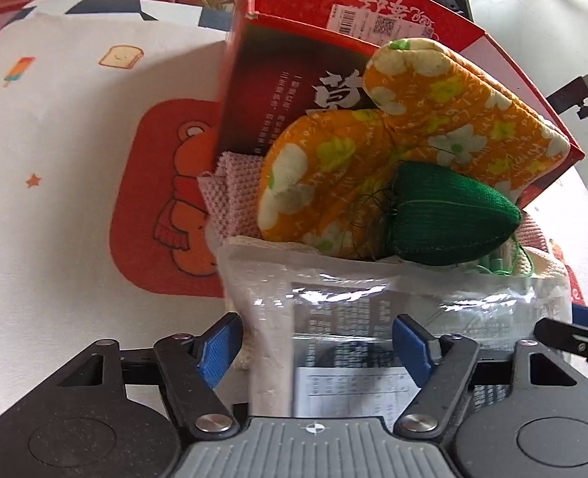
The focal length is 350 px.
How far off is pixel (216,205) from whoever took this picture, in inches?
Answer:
8.6 inches.
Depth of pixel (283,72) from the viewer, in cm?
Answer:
16.7 centimeters.
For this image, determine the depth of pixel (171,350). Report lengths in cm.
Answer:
9.0 centimeters.
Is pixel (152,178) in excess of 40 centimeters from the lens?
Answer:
No.
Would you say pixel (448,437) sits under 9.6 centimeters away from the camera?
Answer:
Yes.
